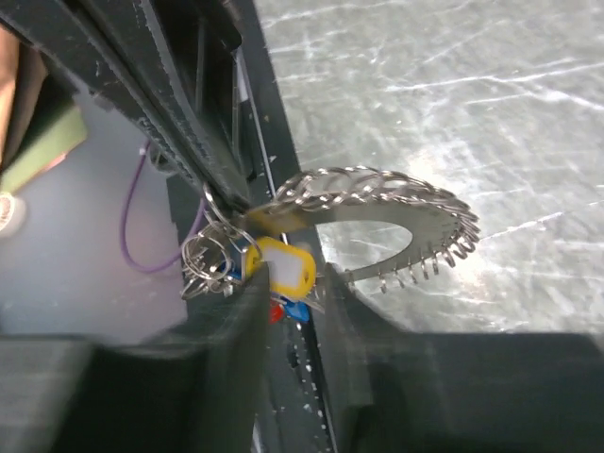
camera to the yellow-tagged key distance pls
A: 16.0 centimetres
B: 7.6 centimetres
Answer: A
